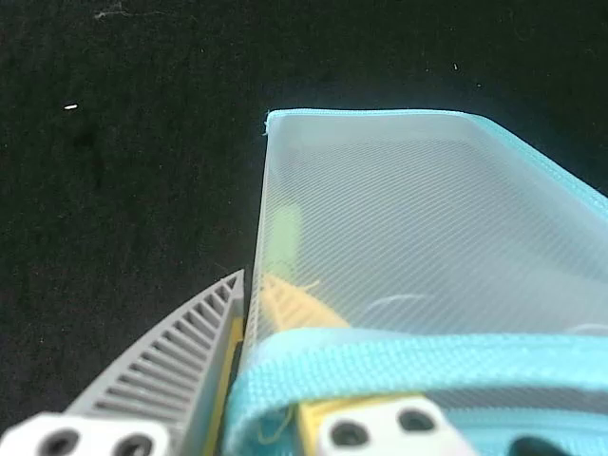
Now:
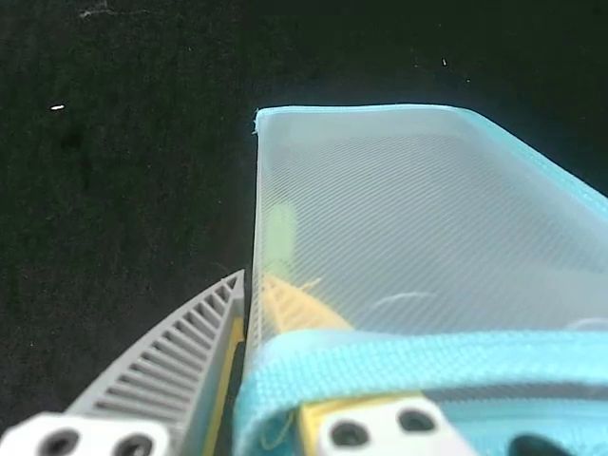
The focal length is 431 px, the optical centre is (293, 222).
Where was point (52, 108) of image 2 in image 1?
[65, 108]
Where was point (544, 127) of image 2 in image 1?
[555, 132]
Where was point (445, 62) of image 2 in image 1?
[456, 66]
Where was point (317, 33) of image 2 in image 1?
[329, 36]
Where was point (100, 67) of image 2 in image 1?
[113, 68]
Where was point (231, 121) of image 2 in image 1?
[242, 122]
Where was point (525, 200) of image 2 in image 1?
[536, 205]
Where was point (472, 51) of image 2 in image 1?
[483, 56]
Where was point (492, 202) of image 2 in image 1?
[502, 207]
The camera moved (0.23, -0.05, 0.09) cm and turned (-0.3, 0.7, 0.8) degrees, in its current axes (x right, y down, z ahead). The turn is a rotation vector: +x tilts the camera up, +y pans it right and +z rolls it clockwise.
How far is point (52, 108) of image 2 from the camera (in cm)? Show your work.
Match in image 1: (65, 108)
Lens distortion: small
Without the rotation = (65, 108) rotated by (0.3, -0.7, -0.8) degrees = (56, 108)
Shift in x = 56 - 52 = 4 px, too small to triangulate
Estimated depth ~ 25.4 cm
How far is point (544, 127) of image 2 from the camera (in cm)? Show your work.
Match in image 1: (555, 132)
Lens distortion: small
Without the rotation = (555, 132) rotated by (0.3, -0.7, -0.8) degrees = (547, 127)
Shift in x = 547 - 544 = 3 px, too small to triangulate
Estimated depth ~ 26.2 cm
